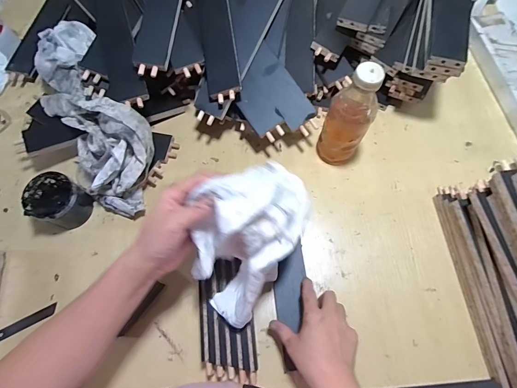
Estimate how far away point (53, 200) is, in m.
0.50
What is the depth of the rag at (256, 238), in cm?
40.2
